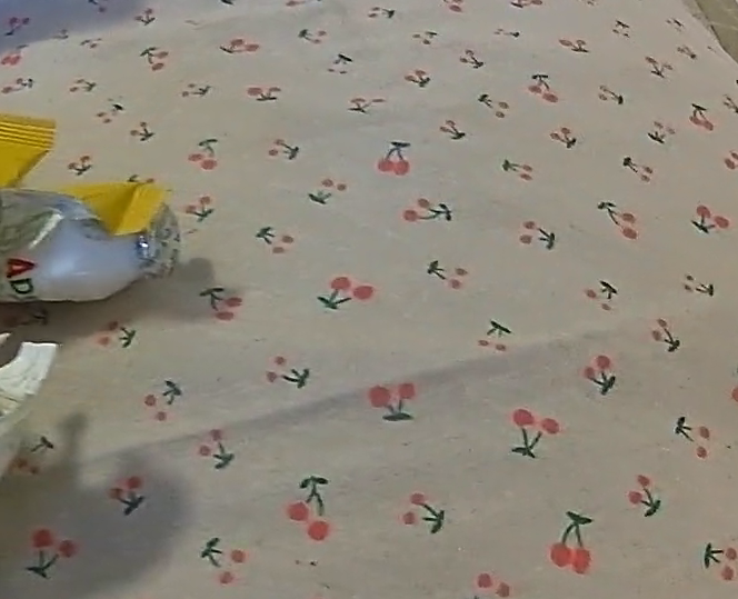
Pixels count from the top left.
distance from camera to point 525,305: 9 in.
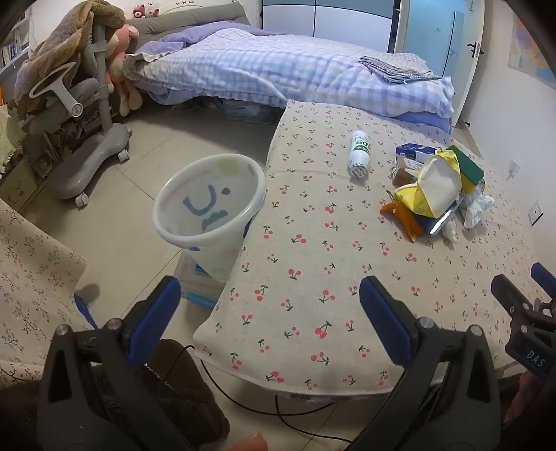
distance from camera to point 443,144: 17 in.
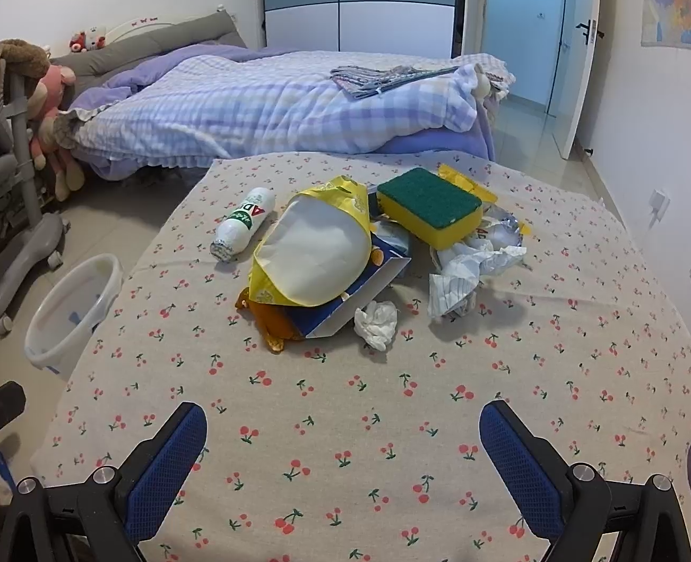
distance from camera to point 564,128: 68 in.
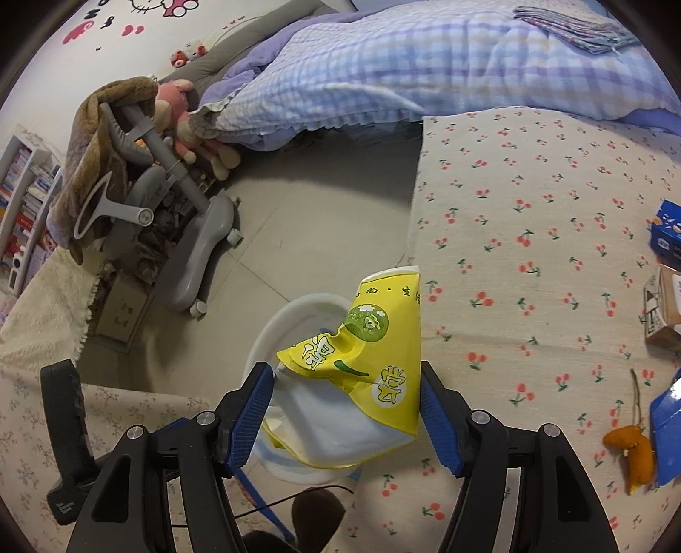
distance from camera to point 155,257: 50 in.
